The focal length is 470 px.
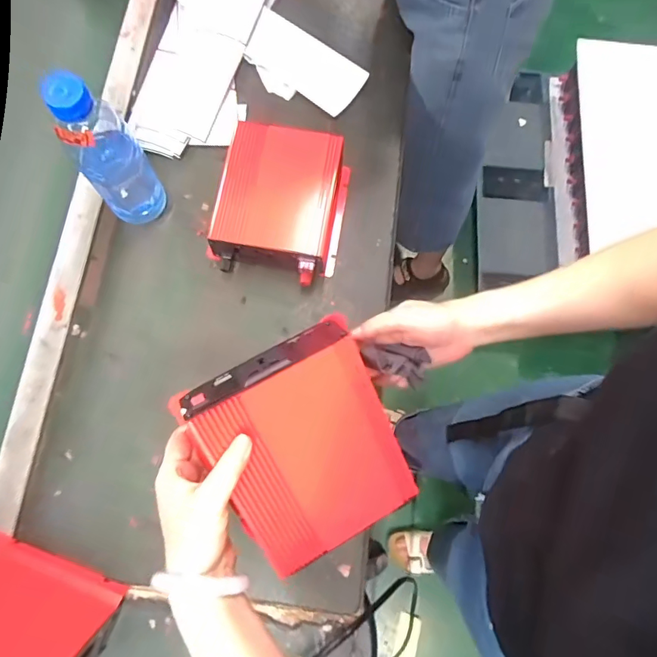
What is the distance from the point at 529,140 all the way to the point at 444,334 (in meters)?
1.132

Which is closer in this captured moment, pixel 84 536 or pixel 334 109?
pixel 84 536

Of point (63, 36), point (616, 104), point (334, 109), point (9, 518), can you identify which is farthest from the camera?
point (616, 104)

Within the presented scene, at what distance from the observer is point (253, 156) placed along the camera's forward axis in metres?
0.580

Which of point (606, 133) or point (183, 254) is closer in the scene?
point (183, 254)

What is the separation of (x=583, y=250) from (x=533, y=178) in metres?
0.261

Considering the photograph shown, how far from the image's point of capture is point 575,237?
122.4cm

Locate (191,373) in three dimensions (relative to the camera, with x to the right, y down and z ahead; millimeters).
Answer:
(-168, 55, 576)

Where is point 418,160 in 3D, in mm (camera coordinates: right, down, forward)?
(158, -294, 820)

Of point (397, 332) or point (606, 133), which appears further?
point (606, 133)

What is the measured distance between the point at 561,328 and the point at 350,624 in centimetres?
39.4

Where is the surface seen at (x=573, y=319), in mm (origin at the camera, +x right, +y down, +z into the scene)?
(213, -8, 409)

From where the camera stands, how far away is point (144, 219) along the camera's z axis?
61.3cm

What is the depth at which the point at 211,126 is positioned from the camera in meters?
0.648

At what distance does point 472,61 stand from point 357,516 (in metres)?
0.606

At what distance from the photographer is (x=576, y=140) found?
1291 millimetres

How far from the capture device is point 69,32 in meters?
0.865

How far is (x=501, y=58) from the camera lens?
0.661 m

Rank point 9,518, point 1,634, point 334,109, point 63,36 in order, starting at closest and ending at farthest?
point 1,634
point 9,518
point 334,109
point 63,36

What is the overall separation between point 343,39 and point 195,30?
0.213m

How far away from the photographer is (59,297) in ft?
1.938

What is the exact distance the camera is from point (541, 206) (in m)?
1.300

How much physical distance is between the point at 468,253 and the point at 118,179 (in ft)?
3.443
